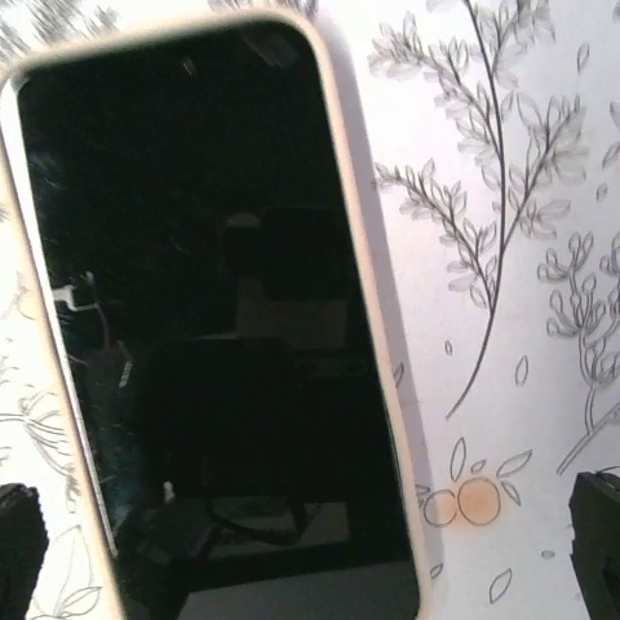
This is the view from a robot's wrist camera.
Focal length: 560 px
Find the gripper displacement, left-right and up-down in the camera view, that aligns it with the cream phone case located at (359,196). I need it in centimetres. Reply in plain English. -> Correction is 1.1 cm right and 4.0 cm up.
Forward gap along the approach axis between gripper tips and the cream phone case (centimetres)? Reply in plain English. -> I'd say 6.1 cm.
